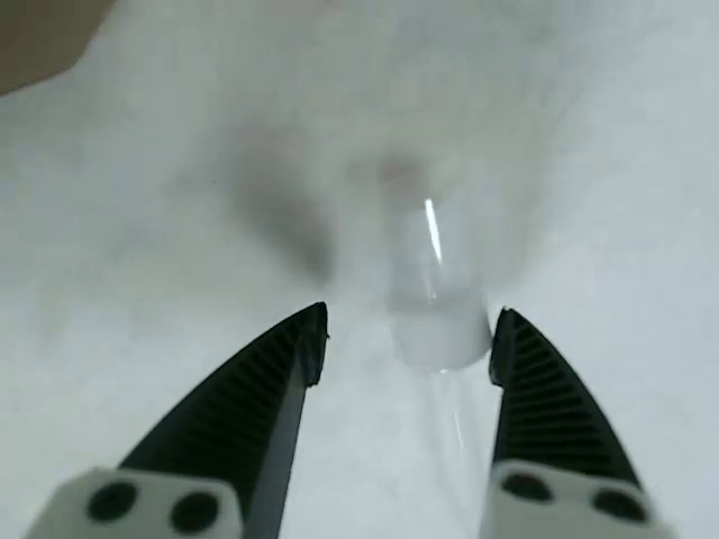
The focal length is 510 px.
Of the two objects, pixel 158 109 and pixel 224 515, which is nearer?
pixel 224 515

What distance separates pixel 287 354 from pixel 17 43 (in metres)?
0.095

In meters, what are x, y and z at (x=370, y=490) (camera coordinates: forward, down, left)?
(0.173, 0.075, 0.001)

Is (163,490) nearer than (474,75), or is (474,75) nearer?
(163,490)

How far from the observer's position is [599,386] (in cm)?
15.7

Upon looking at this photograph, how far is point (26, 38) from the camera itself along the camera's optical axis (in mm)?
116

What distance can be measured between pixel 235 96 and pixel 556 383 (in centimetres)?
10.0

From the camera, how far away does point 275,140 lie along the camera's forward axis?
0.426ft

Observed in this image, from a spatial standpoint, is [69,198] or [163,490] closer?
[163,490]

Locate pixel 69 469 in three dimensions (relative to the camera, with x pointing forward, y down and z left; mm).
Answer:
(170, 67, 101)

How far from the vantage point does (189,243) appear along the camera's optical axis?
0.140 metres

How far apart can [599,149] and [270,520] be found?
113mm

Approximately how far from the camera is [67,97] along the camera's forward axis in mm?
126

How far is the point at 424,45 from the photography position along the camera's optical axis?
12.1cm

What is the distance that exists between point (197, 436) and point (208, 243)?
63 millimetres

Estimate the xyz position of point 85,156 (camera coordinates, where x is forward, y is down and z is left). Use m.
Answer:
(0.131, -0.029, 0.074)

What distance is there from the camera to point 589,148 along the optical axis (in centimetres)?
12.9

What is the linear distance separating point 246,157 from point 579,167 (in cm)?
8.6

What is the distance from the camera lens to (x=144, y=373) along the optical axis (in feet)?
0.513

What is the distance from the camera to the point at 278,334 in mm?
123

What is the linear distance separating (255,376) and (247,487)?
2.9cm
